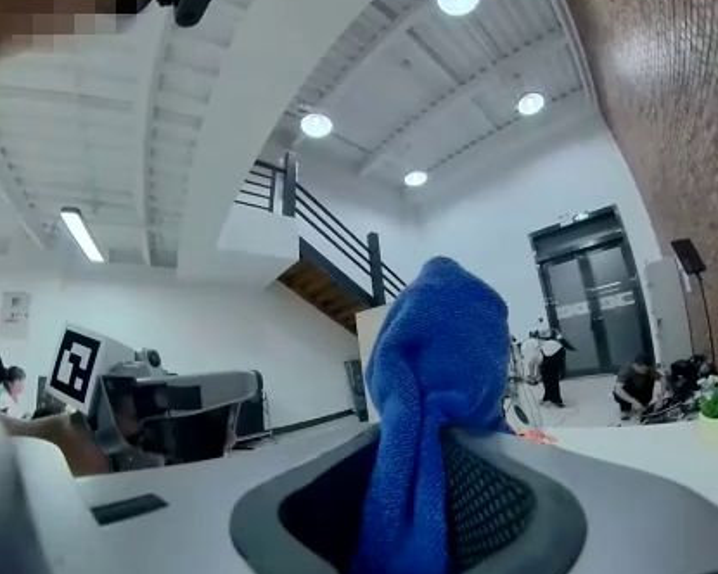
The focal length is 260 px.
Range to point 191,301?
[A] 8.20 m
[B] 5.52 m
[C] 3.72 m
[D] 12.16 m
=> [C] 3.72 m
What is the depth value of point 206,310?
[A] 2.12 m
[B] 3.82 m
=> [B] 3.82 m
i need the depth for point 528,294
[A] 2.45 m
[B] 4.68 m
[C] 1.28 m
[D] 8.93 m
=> [B] 4.68 m
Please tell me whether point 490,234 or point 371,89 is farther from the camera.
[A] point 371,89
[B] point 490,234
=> [B] point 490,234
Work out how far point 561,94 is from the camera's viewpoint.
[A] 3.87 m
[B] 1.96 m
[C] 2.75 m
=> [A] 3.87 m
